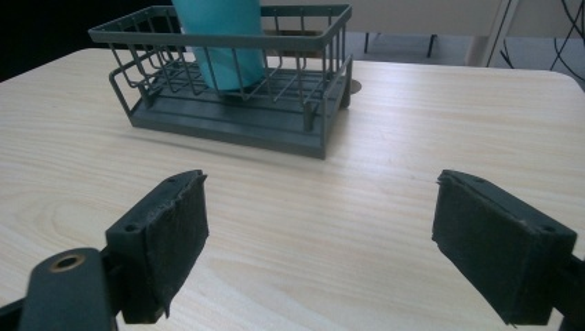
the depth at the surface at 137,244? 6.4 cm.
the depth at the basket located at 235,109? 30.8 cm.
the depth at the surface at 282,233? 21.1 cm.
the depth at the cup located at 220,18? 23.7 cm.
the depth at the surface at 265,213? 22.8 cm.
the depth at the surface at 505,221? 7.0 cm.
